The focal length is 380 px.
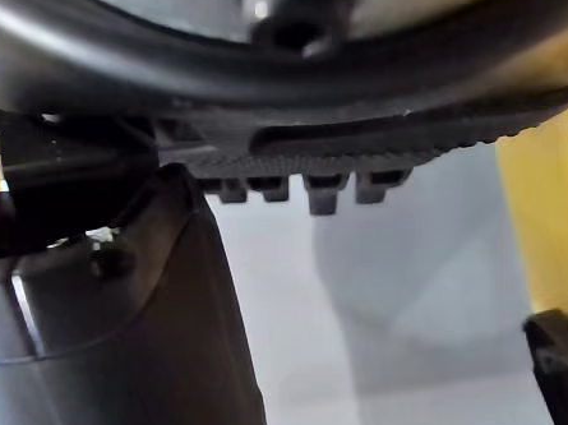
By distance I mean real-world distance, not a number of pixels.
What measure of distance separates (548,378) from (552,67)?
0.068 m

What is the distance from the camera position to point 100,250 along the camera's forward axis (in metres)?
0.059

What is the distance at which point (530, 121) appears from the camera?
0.077 m

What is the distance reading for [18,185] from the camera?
2.56 inches

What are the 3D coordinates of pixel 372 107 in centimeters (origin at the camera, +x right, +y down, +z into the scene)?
(1.4, -1.7, 6.5)

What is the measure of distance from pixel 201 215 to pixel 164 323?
0.023 meters

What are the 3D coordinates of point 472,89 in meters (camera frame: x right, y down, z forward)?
(0.030, -0.019, 0.065)

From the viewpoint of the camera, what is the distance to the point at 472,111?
72 millimetres

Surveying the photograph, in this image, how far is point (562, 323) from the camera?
96 mm

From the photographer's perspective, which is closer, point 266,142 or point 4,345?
point 4,345

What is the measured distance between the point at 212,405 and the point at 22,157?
5.8 centimetres

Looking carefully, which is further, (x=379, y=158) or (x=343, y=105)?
(x=379, y=158)

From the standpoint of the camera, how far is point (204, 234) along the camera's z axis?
7.9cm

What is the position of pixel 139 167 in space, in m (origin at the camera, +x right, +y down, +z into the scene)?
(-0.027, -0.008, 0.070)

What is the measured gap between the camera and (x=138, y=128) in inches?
2.80

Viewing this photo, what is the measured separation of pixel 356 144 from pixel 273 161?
0.019 metres

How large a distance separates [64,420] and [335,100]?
0.068 meters

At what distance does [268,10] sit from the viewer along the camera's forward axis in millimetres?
53

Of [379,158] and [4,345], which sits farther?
[379,158]

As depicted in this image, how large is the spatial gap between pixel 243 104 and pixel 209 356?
0.049 m

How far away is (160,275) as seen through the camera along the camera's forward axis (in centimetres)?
6.6
